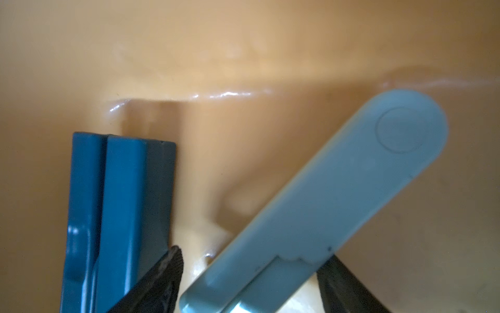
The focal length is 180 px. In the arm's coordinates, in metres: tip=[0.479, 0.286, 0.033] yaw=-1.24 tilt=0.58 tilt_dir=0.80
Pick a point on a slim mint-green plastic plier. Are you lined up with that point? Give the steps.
Slim mint-green plastic plier: pixel (351, 176)
Going straight down, the gripper lands at: (249, 254)
Error right in the image ≈ 0.047 m
Error up in the image ≈ 0.042 m
Image right, in the arm's axes = (cos(yaw), sin(yaw)) = (cos(-1.24), sin(-1.24)) = (0.325, -0.946)
Image up, in the arm's axes = (-sin(yaw), cos(yaw)) = (0.946, 0.325)
Move = error right * image right + error up * image up = 0.047 * (0.325, -0.946) + 0.042 * (0.946, 0.325) = (0.055, -0.031) m
Goal = tip + move = (0.479, 0.286) + (0.055, -0.031) = (0.534, 0.255) m
Length of the move = sqrt(0.055^2 + (-0.031)^2) = 0.063 m
Lined up (within 0.02 m)? 0.063 >= 0.02, so no
